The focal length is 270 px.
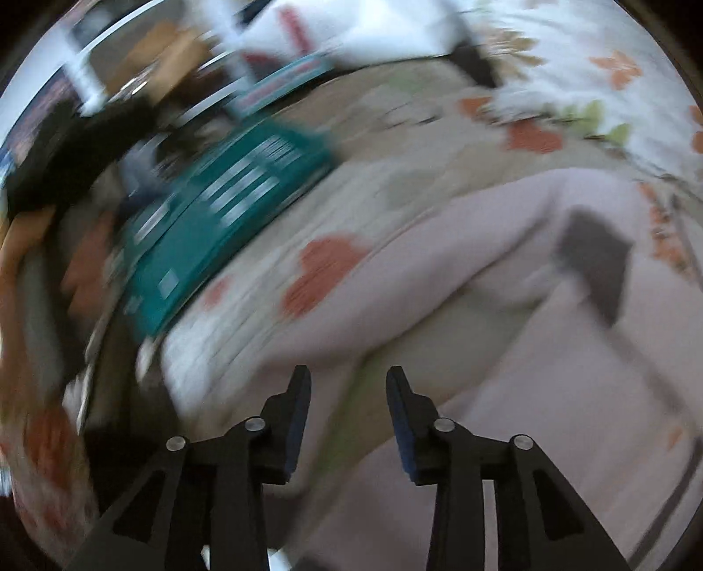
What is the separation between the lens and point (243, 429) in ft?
0.240

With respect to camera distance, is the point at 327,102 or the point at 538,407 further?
the point at 327,102

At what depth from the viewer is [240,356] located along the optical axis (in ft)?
0.696

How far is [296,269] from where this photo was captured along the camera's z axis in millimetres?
244

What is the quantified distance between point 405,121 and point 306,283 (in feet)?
0.983

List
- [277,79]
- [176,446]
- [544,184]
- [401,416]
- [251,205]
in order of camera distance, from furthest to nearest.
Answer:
[277,79]
[251,205]
[544,184]
[401,416]
[176,446]

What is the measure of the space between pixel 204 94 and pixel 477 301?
0.839 m

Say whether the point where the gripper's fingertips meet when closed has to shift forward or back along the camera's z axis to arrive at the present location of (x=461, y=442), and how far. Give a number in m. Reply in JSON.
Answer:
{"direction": "back", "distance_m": 0.062}

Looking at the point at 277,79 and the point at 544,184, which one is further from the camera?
the point at 277,79

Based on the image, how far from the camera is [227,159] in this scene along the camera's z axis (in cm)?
30.7

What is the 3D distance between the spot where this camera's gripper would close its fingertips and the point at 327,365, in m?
0.042

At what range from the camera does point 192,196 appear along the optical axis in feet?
0.989

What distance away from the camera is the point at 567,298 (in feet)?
0.398

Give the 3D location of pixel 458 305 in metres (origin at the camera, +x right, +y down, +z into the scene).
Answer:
(0.076, 0.002, 0.173)

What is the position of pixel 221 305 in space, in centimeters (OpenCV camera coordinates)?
(-12.6, 0.3, 25.1)

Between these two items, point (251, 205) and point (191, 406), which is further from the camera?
point (251, 205)

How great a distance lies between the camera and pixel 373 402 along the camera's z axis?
15.4 centimetres

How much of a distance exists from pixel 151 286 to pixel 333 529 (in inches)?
12.73

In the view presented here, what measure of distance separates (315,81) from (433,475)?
62.3 cm

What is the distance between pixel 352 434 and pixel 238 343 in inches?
5.12

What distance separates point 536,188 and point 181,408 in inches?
15.98

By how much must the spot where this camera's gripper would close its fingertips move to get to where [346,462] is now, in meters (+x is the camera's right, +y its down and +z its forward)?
(-0.001, 0.057, 0.009)

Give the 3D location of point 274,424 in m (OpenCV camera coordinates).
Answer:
(-0.024, 0.040, 0.080)

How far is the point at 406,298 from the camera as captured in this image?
16.8cm

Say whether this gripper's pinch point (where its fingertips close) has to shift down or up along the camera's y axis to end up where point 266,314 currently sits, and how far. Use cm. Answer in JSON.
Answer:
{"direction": "up", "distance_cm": 2.6}

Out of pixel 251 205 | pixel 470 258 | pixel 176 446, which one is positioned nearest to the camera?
pixel 176 446

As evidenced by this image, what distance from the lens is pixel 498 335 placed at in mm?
153
